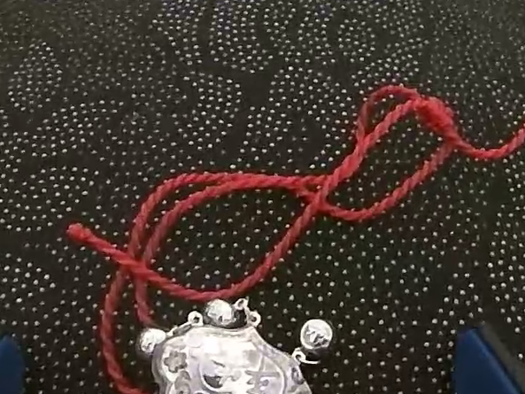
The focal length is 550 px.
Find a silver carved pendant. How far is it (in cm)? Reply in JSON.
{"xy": [222, 381], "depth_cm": 10.1}
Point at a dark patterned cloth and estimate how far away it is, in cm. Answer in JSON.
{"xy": [55, 41], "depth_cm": 16.7}
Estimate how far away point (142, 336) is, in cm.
10.7
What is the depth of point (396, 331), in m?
0.116
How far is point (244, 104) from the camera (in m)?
0.151
